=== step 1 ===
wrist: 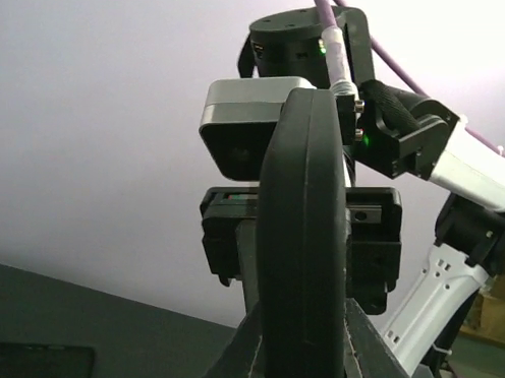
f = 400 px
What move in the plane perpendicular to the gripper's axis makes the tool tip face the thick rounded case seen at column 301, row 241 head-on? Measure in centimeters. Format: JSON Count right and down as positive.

{"right_cm": 0.0, "down_cm": -3.5}

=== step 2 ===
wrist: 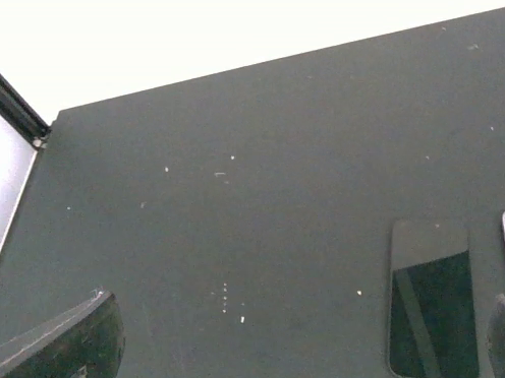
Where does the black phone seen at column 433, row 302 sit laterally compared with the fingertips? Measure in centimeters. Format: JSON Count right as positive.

{"right_cm": 11.0}

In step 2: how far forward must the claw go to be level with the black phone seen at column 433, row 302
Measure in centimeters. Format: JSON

{"value_cm": 19.7}

